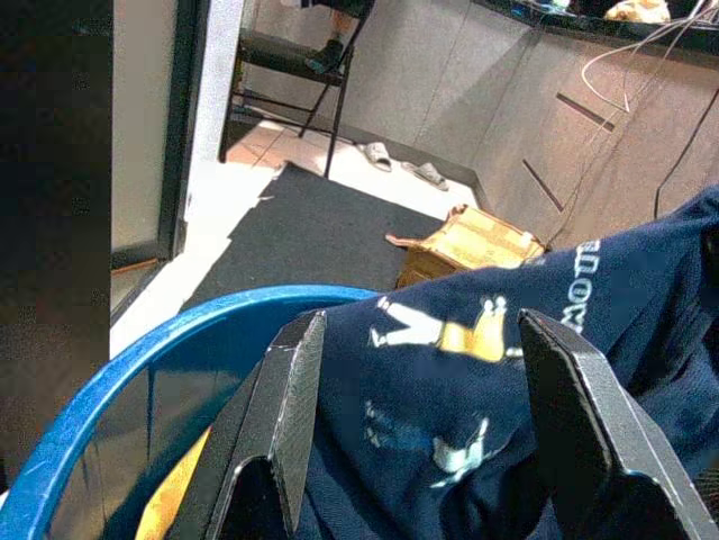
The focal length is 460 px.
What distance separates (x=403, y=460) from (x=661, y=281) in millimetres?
147

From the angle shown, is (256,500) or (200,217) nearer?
(256,500)

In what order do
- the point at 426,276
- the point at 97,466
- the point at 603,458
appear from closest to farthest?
the point at 603,458 < the point at 97,466 < the point at 426,276

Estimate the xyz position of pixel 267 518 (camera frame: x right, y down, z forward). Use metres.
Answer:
(-0.015, 0.039, 0.074)

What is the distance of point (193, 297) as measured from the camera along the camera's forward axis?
95.1cm

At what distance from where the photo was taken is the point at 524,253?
1.170 m

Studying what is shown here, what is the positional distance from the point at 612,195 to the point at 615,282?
39.06 inches

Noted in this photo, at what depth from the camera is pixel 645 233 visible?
0.215m

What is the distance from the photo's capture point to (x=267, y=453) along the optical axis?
68 mm

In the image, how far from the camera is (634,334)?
0.704 ft

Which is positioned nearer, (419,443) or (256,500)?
(256,500)

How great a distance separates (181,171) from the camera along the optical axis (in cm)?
92.9

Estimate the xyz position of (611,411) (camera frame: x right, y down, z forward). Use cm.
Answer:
(4.0, 2.3, 7.4)

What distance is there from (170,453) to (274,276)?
831 millimetres

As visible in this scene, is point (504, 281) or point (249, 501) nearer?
point (249, 501)

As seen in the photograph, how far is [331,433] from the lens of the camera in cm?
24.0

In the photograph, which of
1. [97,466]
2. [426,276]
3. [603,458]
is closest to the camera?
[603,458]

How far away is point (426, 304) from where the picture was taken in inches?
9.00

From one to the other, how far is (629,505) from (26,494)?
0.175 meters

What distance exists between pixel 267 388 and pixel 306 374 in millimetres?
12

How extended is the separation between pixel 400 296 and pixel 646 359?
0.119m

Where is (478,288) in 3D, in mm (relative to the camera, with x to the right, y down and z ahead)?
(56, 8, 222)

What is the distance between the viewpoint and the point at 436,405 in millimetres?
215
